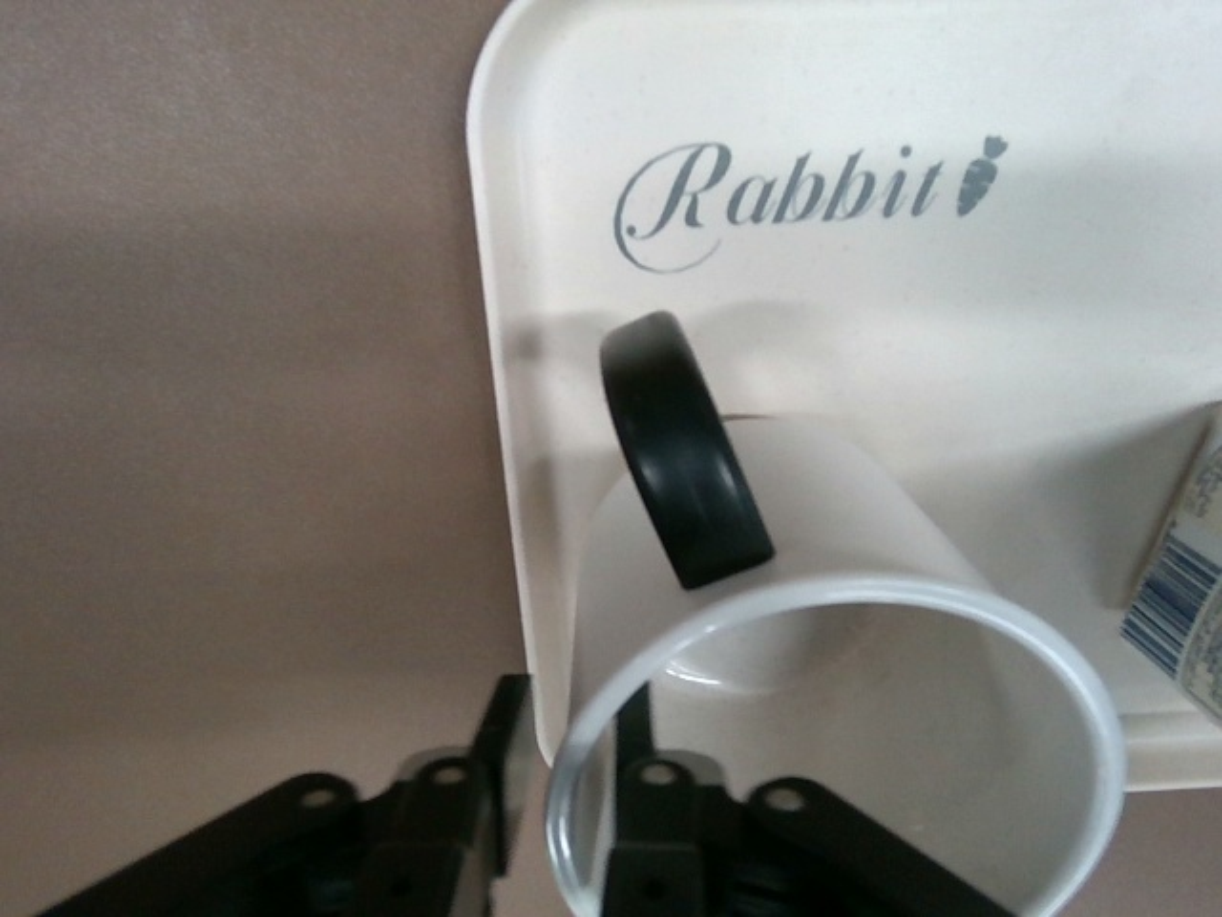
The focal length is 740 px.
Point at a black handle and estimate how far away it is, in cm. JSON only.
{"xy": [676, 447], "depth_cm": 11.1}
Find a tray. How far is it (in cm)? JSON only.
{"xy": [923, 224], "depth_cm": 16.7}
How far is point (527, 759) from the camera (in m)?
0.159
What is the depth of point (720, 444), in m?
0.111
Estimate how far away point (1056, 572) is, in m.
0.202
